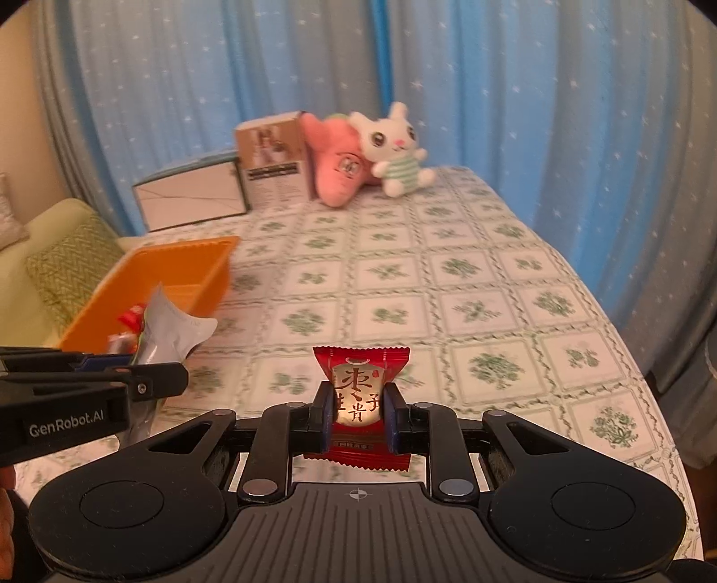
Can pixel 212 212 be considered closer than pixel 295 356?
No

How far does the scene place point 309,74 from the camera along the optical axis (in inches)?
29.00

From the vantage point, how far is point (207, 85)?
779mm

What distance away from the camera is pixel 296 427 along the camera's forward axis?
0.089 metres

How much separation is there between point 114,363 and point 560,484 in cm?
21.5

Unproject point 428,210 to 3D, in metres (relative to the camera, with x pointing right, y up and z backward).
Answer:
(0.128, 0.181, -0.580)

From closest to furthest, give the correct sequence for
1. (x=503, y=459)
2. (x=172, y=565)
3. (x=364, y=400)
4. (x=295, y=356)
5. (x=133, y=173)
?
(x=172, y=565) → (x=503, y=459) → (x=364, y=400) → (x=295, y=356) → (x=133, y=173)

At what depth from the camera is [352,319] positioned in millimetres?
384

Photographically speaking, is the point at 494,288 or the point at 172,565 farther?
the point at 494,288

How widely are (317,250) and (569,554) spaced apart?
497 mm

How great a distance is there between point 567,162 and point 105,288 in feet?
3.411

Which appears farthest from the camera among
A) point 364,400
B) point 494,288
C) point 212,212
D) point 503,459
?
point 212,212

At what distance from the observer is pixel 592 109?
56.0 cm

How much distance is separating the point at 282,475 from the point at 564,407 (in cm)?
29.0

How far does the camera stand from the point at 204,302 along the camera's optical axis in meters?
0.376

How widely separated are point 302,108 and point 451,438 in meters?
0.967

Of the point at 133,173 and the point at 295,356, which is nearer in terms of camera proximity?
the point at 295,356

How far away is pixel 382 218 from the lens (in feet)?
1.850

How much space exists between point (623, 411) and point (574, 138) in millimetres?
736

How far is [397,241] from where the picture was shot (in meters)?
0.500

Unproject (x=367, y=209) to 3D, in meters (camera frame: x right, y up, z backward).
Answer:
(0.019, 0.186, -0.602)

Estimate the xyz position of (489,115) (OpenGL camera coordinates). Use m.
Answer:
(0.341, 0.504, -0.713)

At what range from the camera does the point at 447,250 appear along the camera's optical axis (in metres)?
0.470
